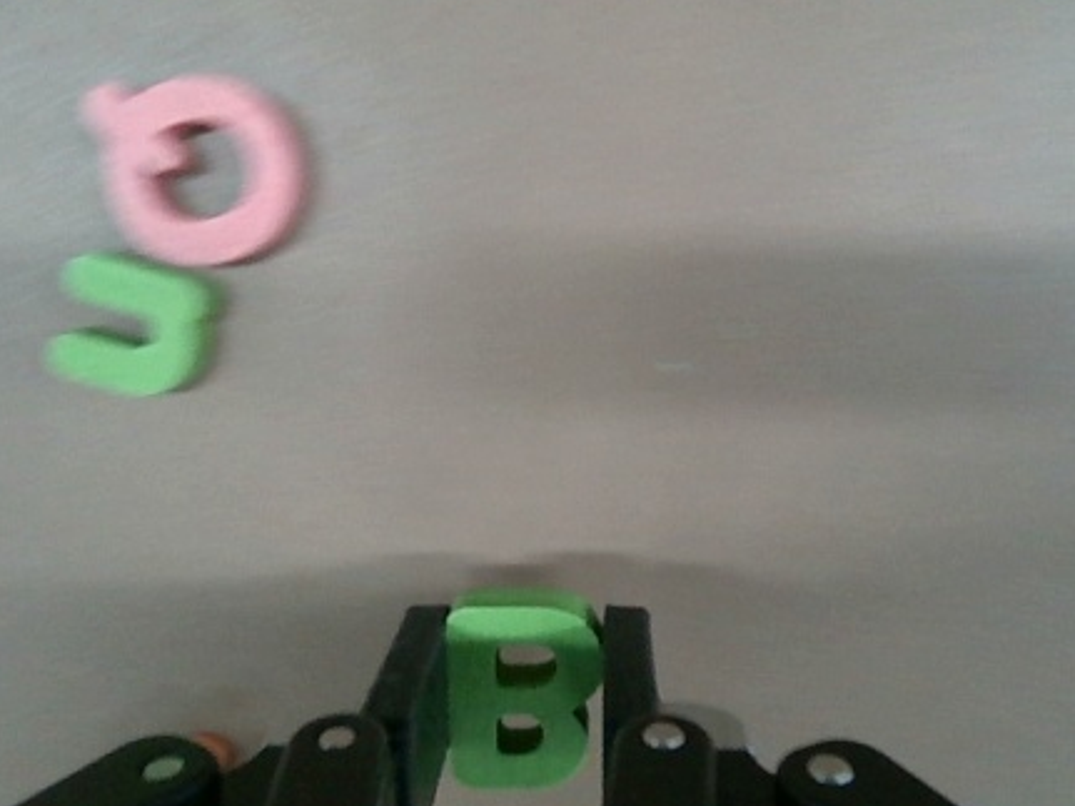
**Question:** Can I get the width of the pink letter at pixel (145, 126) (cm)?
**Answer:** 3.4 centimeters.

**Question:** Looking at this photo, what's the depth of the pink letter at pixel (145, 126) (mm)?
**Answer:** 167 millimeters.

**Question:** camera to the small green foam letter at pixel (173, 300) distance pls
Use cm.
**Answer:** 17.1 centimeters.

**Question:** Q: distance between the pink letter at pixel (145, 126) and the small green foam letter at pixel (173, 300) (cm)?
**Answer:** 3.1 centimeters.

